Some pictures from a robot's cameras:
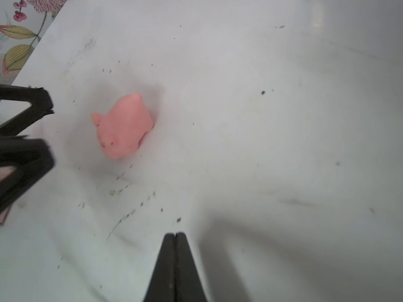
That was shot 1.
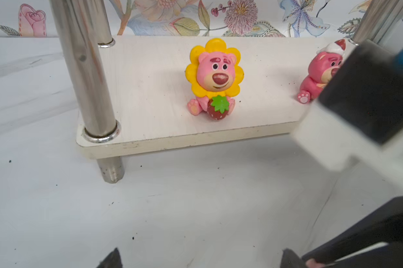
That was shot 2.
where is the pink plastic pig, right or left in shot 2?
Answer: right
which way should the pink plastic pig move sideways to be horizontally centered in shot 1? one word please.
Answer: right
